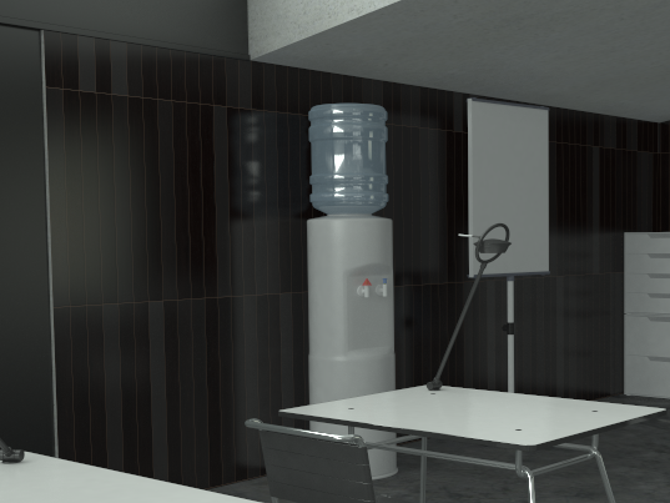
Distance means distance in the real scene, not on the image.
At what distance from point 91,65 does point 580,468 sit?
2.94 m

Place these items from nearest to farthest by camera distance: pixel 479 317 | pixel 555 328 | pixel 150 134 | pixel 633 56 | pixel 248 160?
pixel 150 134 → pixel 248 160 → pixel 633 56 → pixel 479 317 → pixel 555 328

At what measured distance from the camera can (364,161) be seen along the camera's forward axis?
17.1 ft

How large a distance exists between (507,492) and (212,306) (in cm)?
158

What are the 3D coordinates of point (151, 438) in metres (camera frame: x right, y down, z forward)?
(-0.80, 0.82, 4.88)

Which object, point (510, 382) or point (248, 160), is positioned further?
point (510, 382)

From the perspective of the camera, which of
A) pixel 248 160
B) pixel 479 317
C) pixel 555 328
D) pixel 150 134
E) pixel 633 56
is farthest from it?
pixel 555 328

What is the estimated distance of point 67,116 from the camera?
15.1 feet

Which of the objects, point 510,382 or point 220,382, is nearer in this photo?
point 220,382

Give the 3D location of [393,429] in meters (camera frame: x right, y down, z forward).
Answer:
(0.16, 0.47, 2.91)

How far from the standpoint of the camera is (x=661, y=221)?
815 cm

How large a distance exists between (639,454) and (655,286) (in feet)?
7.14

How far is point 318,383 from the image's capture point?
207 inches

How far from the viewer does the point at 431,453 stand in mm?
3058

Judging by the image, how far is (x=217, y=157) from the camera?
5.14 m

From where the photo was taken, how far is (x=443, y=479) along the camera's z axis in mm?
5183

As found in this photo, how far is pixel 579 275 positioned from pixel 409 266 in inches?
69.7

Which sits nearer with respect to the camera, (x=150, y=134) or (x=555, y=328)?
(x=150, y=134)

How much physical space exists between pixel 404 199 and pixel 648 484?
2052mm

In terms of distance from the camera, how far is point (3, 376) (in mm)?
4404

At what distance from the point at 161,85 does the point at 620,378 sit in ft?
14.2

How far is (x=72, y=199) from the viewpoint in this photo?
15.1ft

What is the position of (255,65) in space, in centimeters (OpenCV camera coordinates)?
(-37, -88, 532)
